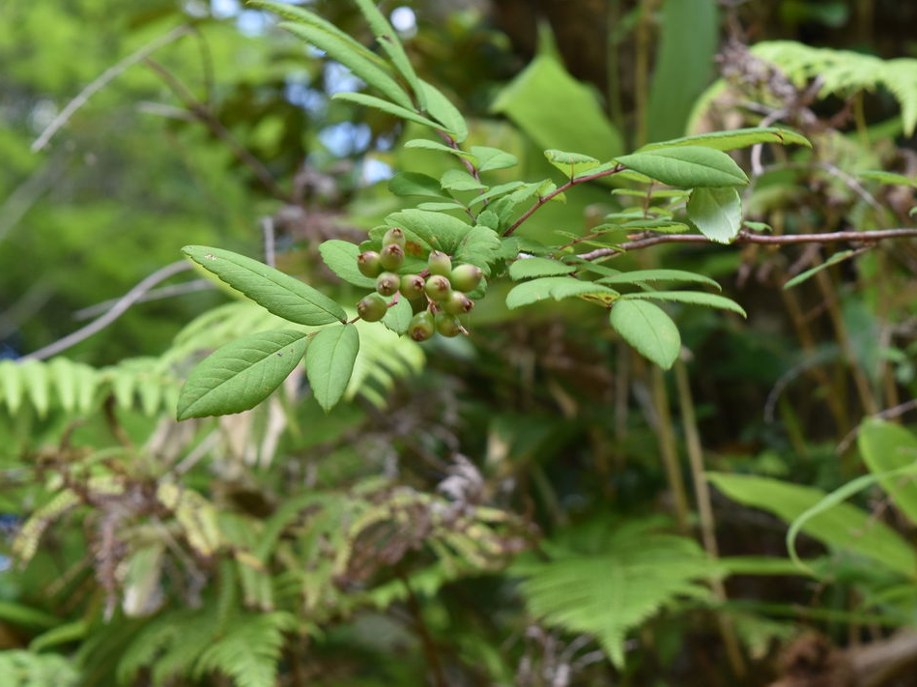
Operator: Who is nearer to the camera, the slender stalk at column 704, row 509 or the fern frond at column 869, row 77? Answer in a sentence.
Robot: Comparing the slender stalk at column 704, row 509 and the fern frond at column 869, row 77, the smaller distance from the camera belongs to the fern frond.
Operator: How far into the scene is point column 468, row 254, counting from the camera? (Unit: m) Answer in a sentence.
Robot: The distance from the camera to point column 468, row 254 is 0.336 meters.
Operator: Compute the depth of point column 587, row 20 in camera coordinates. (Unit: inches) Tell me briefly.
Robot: Point column 587, row 20 is at a depth of 35.0 inches.
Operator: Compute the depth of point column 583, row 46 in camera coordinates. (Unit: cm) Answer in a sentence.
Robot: The z-distance from the camera to point column 583, row 46 is 89.8 centimeters.
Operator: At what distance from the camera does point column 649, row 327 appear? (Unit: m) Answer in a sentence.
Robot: The camera is separated from point column 649, row 327 by 0.338 meters.
